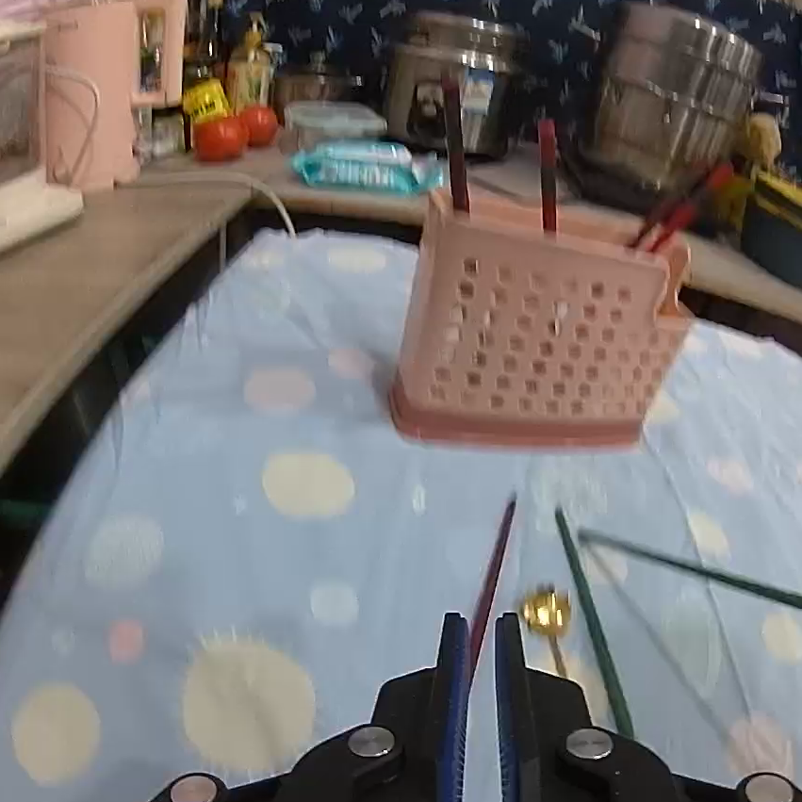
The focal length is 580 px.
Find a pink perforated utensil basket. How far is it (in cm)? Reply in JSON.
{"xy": [534, 340], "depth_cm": 33.3}
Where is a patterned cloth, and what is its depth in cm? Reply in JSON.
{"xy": [346, 0], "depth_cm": 87.1}
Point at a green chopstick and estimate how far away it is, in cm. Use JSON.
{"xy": [581, 582], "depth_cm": 31.3}
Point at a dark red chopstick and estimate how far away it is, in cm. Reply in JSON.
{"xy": [461, 204], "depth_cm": 27.0}
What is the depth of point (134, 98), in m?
0.470
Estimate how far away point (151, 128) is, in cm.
63.1
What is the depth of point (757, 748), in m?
0.256
